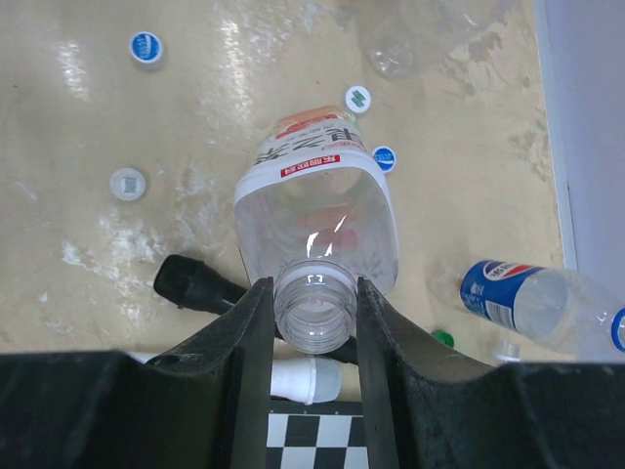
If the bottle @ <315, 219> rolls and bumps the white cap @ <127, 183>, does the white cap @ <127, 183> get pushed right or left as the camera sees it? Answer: left
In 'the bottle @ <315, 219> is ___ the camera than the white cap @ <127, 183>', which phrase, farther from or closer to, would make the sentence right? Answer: closer to
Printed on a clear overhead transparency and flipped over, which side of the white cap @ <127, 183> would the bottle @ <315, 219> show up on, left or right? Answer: left
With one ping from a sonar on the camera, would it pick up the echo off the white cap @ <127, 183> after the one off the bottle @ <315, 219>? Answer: yes
